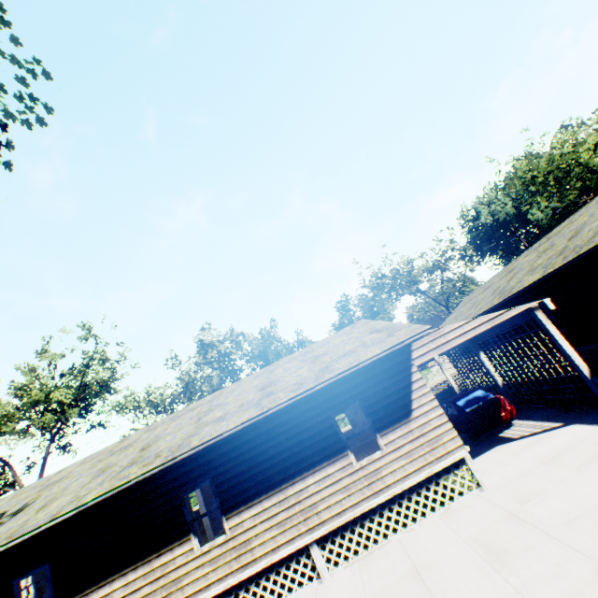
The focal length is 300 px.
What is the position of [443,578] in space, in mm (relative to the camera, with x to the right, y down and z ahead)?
(2865, 5553, 5934)

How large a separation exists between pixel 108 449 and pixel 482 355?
57.8 feet

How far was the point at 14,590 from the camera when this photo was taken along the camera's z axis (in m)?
8.31

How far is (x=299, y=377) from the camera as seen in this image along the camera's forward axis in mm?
10000

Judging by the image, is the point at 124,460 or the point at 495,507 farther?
the point at 124,460

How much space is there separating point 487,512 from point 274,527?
5524 millimetres

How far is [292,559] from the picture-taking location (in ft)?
26.8

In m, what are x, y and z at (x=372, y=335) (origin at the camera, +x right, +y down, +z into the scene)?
(2.66, 1.34, 10.86)

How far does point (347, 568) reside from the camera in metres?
7.98

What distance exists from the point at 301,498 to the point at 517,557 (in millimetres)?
5079

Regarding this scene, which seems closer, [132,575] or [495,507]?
[495,507]

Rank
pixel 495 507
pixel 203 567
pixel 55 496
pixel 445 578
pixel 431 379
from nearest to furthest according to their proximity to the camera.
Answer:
pixel 445 578 → pixel 495 507 → pixel 203 567 → pixel 55 496 → pixel 431 379

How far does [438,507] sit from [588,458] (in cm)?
395

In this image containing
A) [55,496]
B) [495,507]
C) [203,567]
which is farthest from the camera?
[55,496]

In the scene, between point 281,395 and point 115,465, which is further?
point 115,465

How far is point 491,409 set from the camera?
11883 mm

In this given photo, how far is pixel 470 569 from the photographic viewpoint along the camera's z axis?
5.82 m

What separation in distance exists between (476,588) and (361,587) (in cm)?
283

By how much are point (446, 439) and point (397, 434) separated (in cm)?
139

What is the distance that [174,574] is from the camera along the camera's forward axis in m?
8.19

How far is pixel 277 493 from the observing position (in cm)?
865

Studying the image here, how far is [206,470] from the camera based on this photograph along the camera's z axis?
8984 mm

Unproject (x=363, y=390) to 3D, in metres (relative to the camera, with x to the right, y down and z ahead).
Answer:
(2.02, 2.87, 9.43)
